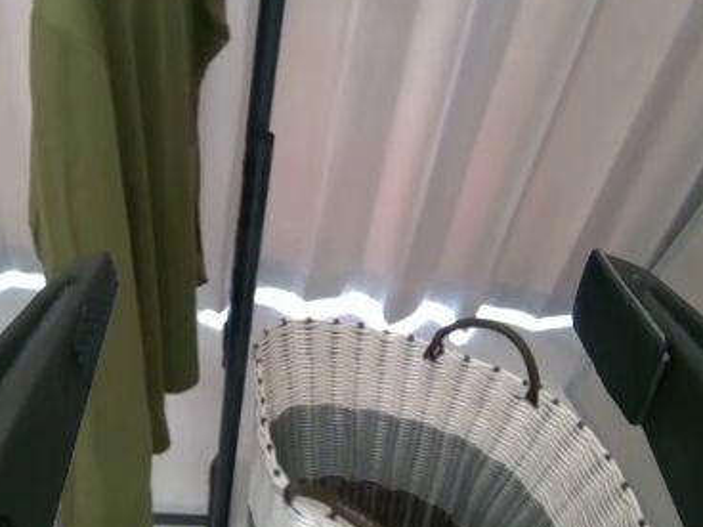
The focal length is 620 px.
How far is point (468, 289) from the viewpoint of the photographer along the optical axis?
1.60m

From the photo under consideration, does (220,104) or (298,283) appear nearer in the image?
(220,104)

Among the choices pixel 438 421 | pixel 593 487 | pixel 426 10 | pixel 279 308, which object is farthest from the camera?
pixel 279 308

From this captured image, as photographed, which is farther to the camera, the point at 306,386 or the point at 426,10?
the point at 426,10

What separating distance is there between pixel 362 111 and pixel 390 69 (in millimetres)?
100

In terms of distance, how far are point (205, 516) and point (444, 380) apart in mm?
505

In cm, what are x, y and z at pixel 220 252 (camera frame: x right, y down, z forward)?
(-30.0, -2.5, 140.4)

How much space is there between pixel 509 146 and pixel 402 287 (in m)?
0.43

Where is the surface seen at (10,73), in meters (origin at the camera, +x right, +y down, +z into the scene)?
(-0.657, -0.368, 1.146)

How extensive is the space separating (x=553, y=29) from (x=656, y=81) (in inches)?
10.41

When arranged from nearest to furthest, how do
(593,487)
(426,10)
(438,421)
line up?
1. (593,487)
2. (438,421)
3. (426,10)

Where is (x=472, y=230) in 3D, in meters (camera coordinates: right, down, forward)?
(0.285, -0.079, 1.484)

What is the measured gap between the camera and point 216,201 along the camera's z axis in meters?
1.33

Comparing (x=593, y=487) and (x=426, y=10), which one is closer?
(x=593, y=487)

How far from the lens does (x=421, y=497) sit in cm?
94.3

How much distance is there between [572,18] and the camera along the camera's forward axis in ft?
3.94

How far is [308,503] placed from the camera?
0.58 meters

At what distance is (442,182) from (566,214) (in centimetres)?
32.4

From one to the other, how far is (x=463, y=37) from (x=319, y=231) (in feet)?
1.71

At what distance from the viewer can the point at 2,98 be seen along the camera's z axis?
1.17 metres

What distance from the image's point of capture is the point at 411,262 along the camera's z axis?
1531 millimetres

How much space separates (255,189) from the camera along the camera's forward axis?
0.58 metres

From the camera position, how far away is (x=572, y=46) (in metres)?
1.23
